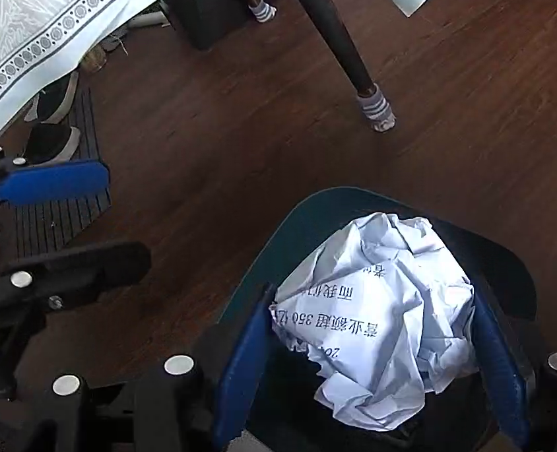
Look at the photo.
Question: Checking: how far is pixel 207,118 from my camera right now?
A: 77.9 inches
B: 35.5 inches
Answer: B

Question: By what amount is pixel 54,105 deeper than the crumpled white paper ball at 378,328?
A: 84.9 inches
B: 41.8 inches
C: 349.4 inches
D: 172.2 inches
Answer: B

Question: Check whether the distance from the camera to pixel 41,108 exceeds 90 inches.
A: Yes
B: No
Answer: B

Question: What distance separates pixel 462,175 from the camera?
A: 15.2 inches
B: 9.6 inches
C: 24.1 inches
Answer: C

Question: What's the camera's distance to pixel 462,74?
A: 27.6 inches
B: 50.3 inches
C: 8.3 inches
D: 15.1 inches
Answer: A

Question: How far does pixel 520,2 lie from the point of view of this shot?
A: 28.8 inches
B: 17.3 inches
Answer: A

